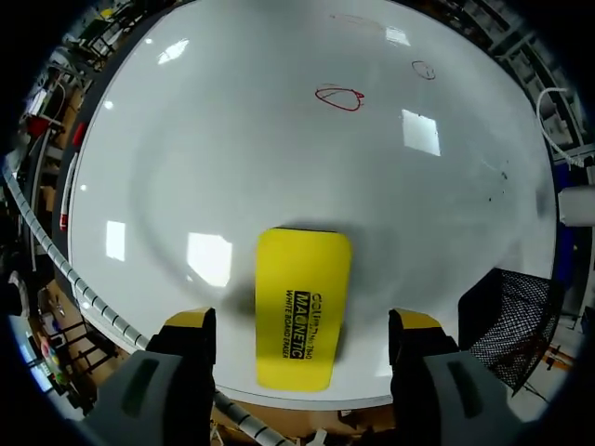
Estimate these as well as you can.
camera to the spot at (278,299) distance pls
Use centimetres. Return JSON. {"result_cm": 9.7}
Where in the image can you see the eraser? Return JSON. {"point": [302, 308]}
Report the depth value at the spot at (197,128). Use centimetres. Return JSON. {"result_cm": 12.5}
